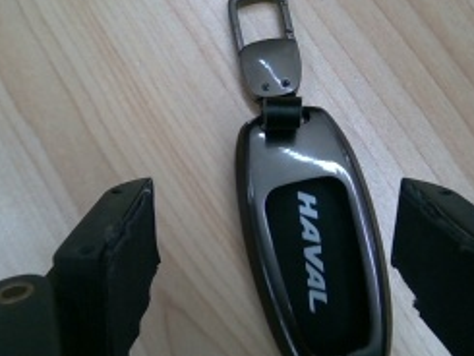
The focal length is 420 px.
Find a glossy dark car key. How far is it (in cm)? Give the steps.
Position in the image: (306, 213)
Opposite edges: (240, 204), (360, 174)
Apparent size = sqrt((360 - 240)**2 + (204 - 174)**2) = 124 px
True size ~ 3.8 cm
Depth = focal length * true size / apparent size = 420 * 3.8 / 124 = 12.9 cm
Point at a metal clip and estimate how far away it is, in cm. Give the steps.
Position in the image: (269, 57)
Opposite edges: (236, 49), (293, 36)
Apparent size = sqrt((293 - 236)**2 + (49 - 36)**2) = 58 px
True size ~ 2.1 cm
Depth = focal length * true size / apparent size = 420 * 2.1 / 58 = 15.2 cm
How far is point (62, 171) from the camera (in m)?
0.149
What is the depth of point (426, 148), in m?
0.147
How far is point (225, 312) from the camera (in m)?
0.142
